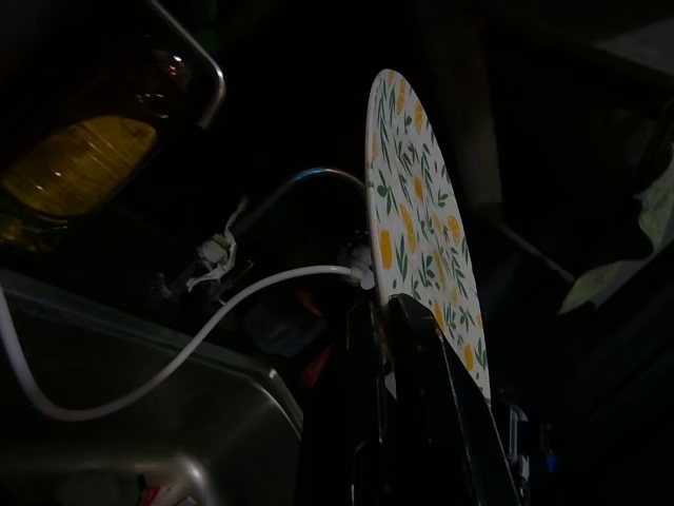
**The spot at pixel (91, 103) is less than 0.2 metres from camera, true? Return a boolean.**
false

**How far does the camera sit from the spot at pixel (240, 289), in metres?**
I'd estimate 0.698 metres.

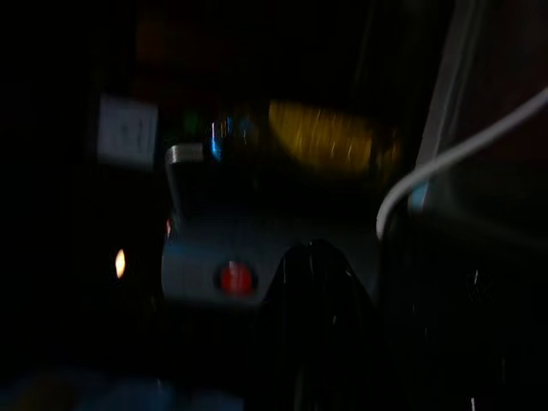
**The spot at pixel (463, 114) is less than 0.3 metres from camera, true? Return a boolean.**
false

**How far does the camera sit from the spot at pixel (382, 139), in metres?**
I'd estimate 0.422 metres.

